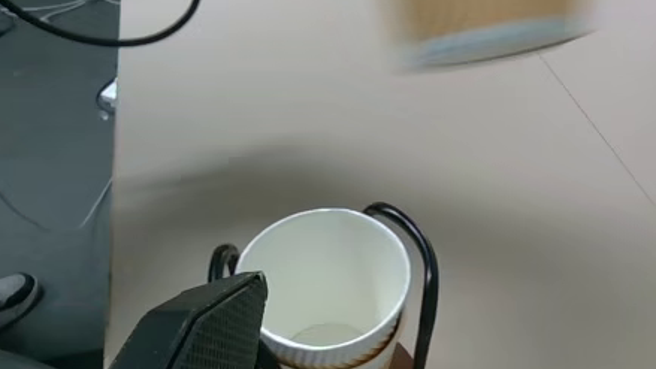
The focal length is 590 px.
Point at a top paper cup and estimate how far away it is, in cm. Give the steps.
Pixel: (335, 266)
Endpoints: (304, 212), (358, 363)
Size in the image = √((358 − 304)² + (363 − 212)²) = 160 px
Actual size ≈ 6.9 cm
Depth = focal length × actual size ÷ size in the image = 590 × 6.9 ÷ 160 = 25.4 cm
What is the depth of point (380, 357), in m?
0.25
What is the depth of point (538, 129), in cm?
50.2
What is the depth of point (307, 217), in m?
0.26
